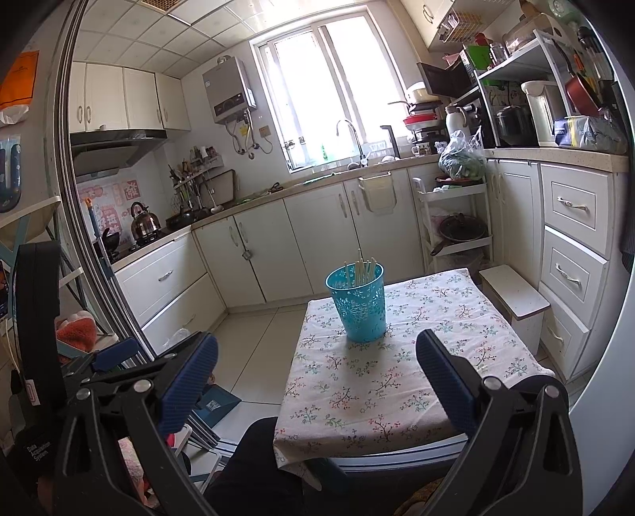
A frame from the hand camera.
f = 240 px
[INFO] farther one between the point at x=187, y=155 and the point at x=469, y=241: The point at x=187, y=155.
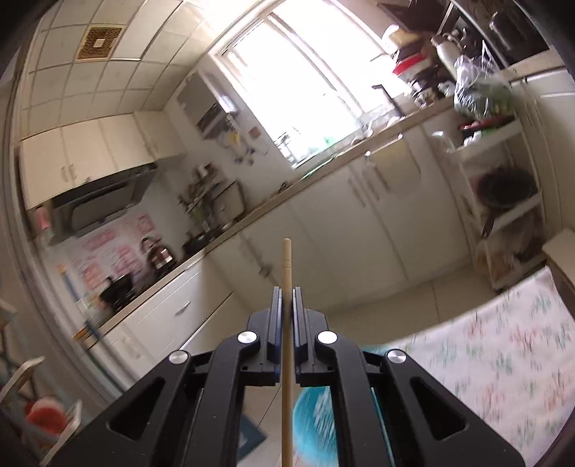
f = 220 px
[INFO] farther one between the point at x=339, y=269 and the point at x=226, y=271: The point at x=226, y=271.
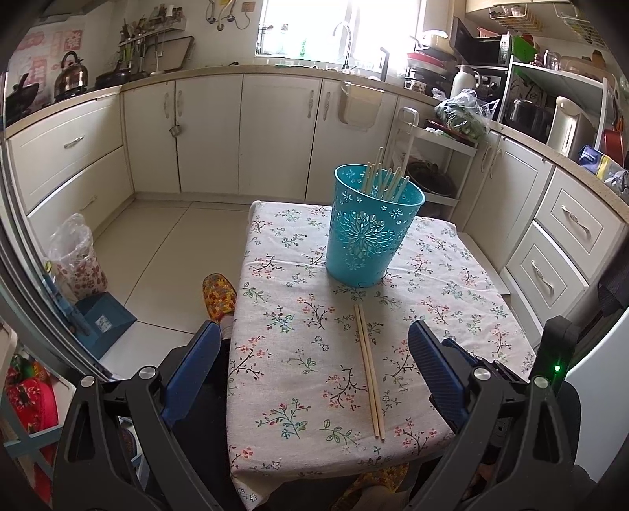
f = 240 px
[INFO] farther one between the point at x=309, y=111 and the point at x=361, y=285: The point at x=309, y=111.
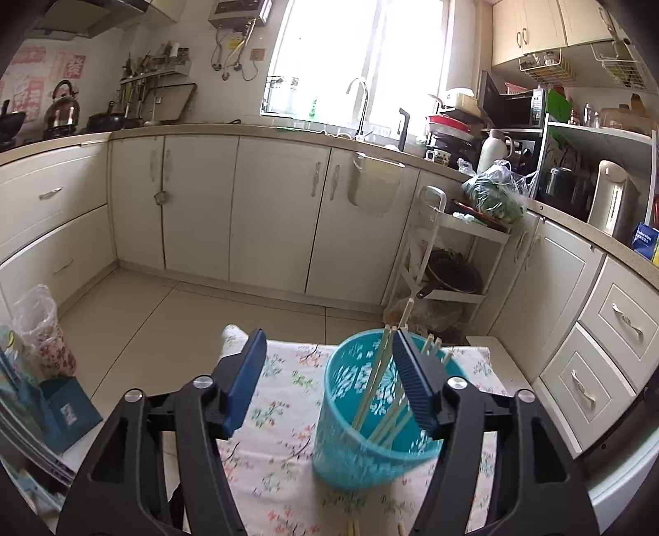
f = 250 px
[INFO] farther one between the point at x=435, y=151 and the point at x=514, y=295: The point at x=435, y=151.
